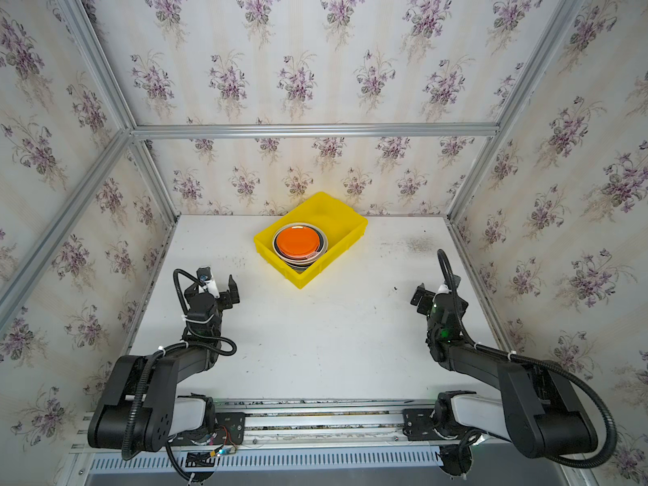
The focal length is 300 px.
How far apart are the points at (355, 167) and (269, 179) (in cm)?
34.0
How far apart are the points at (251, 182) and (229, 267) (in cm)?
35.5
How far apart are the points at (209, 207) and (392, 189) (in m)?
0.76
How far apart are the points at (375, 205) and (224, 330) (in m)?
0.79
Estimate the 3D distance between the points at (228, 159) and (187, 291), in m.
0.55
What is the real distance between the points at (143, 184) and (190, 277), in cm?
55.9
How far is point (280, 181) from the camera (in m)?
1.19
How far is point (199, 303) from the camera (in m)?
0.68
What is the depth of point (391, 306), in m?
0.98
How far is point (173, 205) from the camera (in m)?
1.22
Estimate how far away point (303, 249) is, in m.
1.02
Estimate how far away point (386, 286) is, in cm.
101.8
